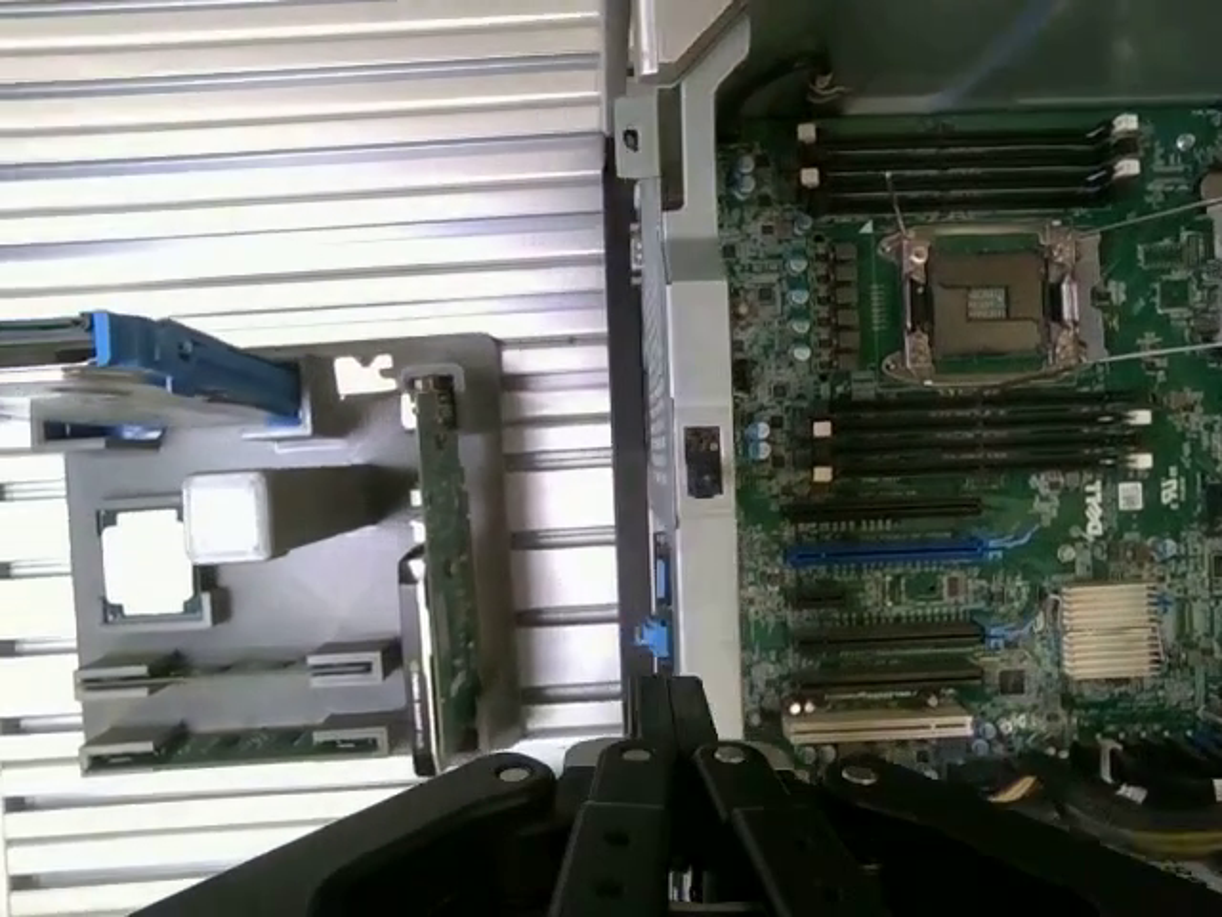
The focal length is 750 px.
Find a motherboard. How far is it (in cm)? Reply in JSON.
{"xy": [978, 297], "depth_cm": 35.5}
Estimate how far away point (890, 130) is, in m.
0.354
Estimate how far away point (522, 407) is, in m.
0.377
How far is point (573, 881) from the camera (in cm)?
7.5
